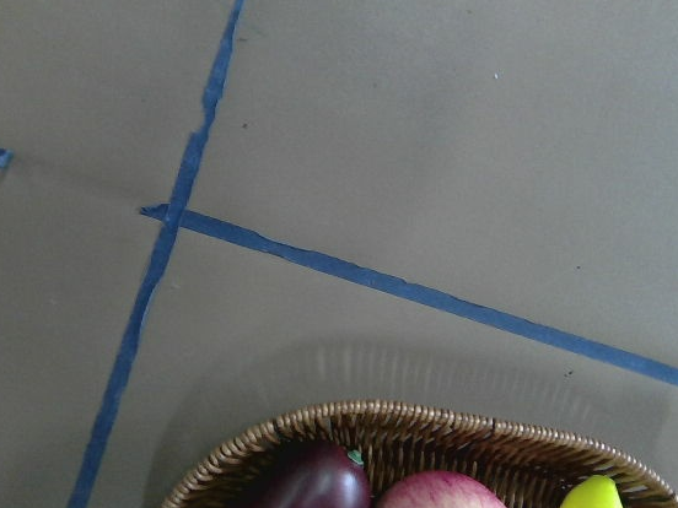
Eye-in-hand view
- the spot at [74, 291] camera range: 0.300 metres.
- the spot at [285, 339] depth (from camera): 0.314 metres.
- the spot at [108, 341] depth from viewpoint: 0.303 metres.
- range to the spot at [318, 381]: 0.317 metres.
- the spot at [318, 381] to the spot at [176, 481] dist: 0.097 metres.
